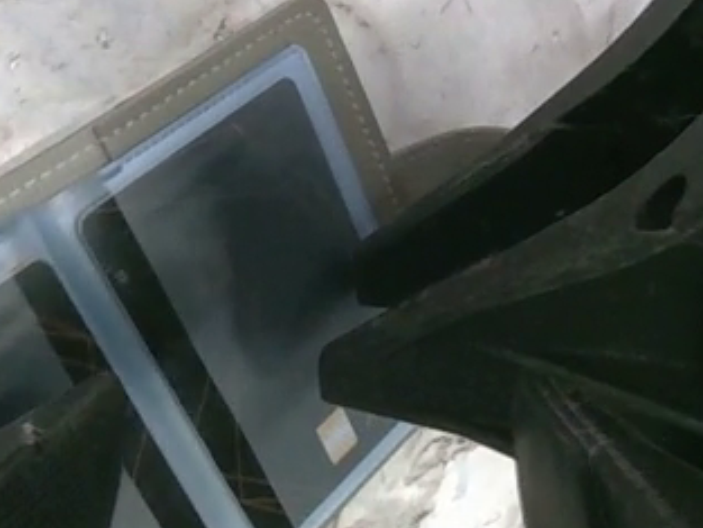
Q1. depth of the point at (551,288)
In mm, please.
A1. roughly 154 mm

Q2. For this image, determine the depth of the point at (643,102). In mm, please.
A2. roughly 169 mm

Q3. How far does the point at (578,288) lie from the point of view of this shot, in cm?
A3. roughly 15.3 cm

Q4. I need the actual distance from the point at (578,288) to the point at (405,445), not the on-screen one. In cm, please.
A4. roughly 10.0 cm

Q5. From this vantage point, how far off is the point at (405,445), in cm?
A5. roughly 24.1 cm

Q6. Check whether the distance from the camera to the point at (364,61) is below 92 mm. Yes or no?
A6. no

